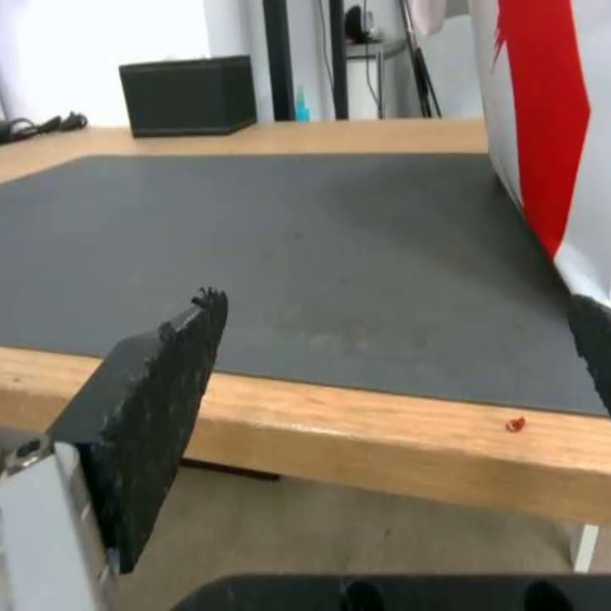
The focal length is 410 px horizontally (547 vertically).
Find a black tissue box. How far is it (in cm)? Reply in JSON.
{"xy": [197, 96], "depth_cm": 71.6}
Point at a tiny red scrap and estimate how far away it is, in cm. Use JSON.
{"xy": [517, 423], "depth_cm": 18.2}
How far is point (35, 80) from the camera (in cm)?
91.3
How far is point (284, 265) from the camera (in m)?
0.319
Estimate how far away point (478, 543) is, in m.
1.052
